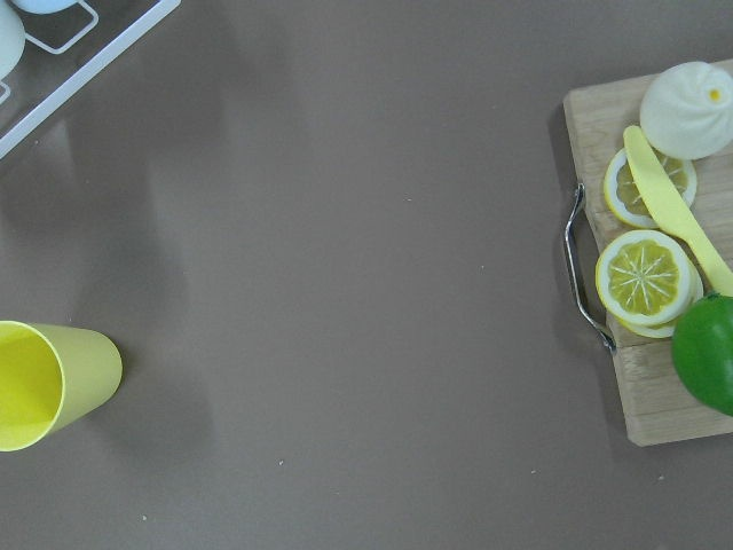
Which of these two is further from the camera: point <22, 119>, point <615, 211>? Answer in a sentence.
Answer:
Of point <22, 119> and point <615, 211>, the one with the larger depth is point <22, 119>.
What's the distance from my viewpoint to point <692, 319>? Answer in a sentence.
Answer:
The image puts point <692, 319> at a depth of 0.313 metres.
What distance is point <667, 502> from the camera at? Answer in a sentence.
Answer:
The camera depth at point <667, 502> is 0.353 metres.
